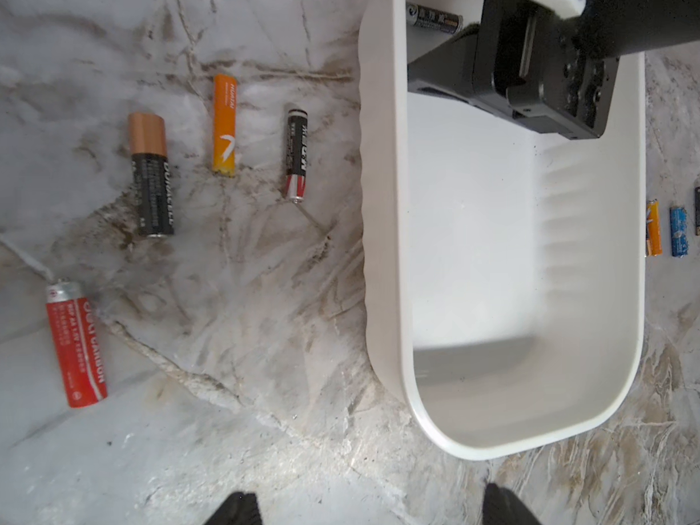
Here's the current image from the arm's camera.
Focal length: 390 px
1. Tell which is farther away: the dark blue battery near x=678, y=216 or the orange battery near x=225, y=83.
dark blue battery
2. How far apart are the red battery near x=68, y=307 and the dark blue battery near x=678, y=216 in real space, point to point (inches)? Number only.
17.4
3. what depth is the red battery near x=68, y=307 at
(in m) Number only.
0.154
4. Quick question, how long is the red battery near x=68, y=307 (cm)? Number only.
4.8
